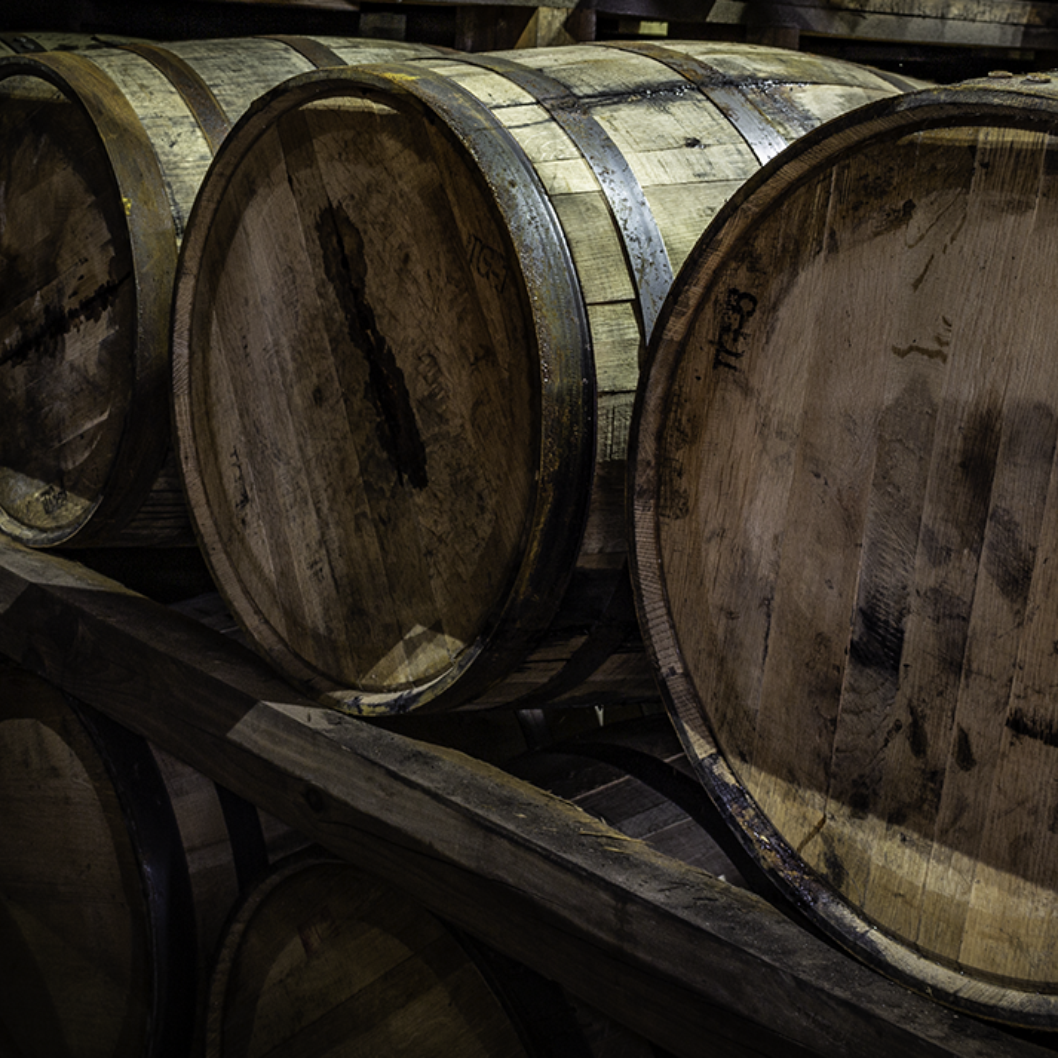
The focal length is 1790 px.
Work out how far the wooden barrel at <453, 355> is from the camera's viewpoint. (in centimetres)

about 151.2cm

